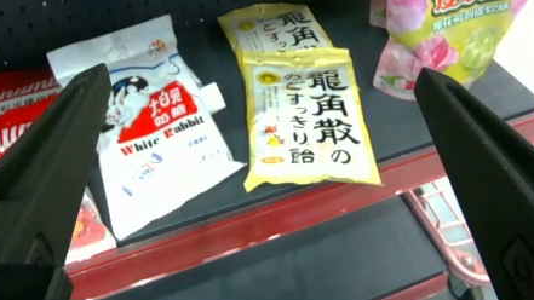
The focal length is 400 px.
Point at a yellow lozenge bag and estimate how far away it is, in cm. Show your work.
Pixel: (310, 143)
Opposite edges: (247, 121), (362, 115)
Apparent size = √((362 - 247)² + (121 - 115)²) = 115 px
Actual size ≈ 12.3 cm
Distance = focal length × actual size / apparent size = 400 × 12.3 / 115 = 42.8 cm
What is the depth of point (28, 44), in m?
0.494
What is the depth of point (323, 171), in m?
0.380
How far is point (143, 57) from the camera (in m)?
0.450
